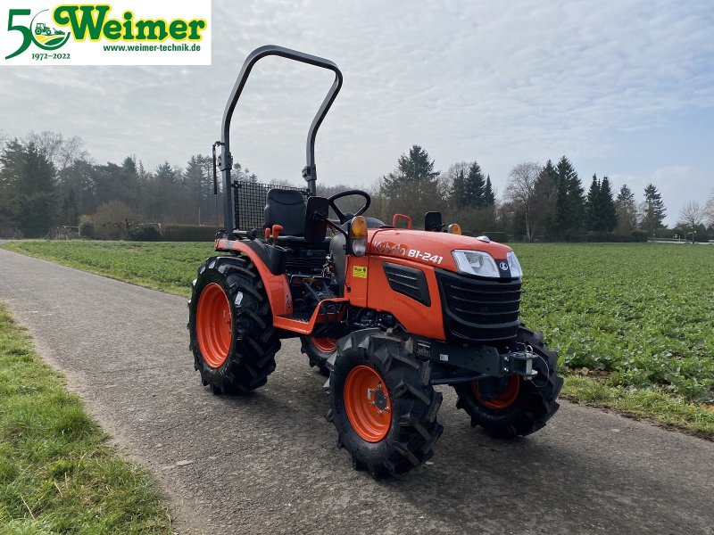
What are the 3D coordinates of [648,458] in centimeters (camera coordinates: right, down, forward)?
(199, 131, 343)

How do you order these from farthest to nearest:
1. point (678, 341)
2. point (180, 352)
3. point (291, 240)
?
point (678, 341)
point (180, 352)
point (291, 240)

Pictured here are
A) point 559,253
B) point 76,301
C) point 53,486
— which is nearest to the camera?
point 53,486

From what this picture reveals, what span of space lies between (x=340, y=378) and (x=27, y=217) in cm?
6365

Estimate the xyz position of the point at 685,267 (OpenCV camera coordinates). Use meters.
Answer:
(15.83, -0.02, 24.14)

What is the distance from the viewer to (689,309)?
994cm

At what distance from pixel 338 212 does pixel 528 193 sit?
63656mm

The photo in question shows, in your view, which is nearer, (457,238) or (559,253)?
(457,238)

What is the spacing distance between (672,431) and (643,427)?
196mm

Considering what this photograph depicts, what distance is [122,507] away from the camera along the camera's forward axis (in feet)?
8.50

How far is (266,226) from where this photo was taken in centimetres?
475

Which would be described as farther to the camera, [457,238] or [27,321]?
[27,321]

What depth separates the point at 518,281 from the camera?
10.9 ft

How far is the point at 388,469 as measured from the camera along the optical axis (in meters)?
2.94

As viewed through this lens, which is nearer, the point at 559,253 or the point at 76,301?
the point at 76,301

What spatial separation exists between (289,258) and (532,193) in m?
62.7

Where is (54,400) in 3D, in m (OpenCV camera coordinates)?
(-2.39, 1.06, 3.97)

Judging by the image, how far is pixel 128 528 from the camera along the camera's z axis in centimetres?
243

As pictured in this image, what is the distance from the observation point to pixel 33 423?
3.52 metres

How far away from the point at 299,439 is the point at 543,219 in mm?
62899

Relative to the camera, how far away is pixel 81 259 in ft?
68.2

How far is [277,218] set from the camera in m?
4.76

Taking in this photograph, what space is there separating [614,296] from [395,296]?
1058 centimetres
